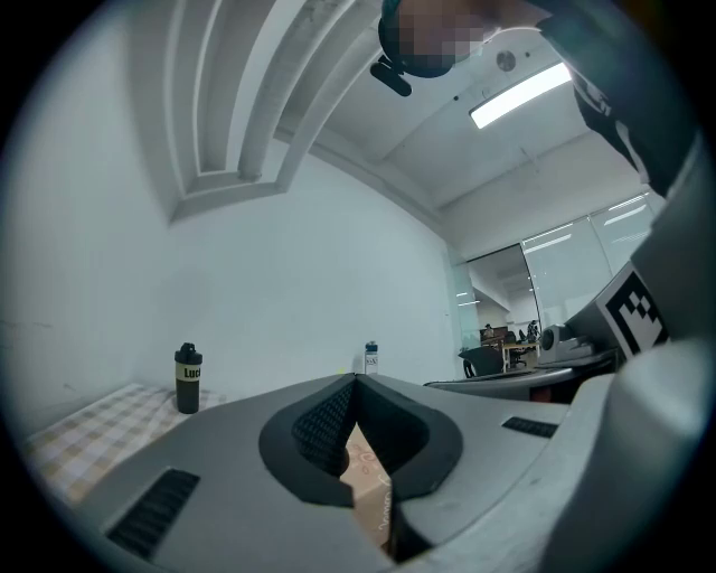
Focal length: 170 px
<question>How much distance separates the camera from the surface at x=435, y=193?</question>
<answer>2.60 metres or so.</answer>
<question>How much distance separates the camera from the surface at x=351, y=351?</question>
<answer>0.94 metres or so.</answer>
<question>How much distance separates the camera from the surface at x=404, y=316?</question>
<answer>1.30 metres or so.</answer>
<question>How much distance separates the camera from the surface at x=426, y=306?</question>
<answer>1.54 metres or so.</answer>
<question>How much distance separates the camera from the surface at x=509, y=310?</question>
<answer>5.08 metres or so.</answer>
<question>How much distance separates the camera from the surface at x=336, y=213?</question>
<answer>1.14 metres or so.</answer>
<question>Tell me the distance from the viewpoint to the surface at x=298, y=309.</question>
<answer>Maybe 0.82 metres.</answer>
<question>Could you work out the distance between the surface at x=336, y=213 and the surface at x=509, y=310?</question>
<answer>Somewhere around 7.21 metres.</answer>
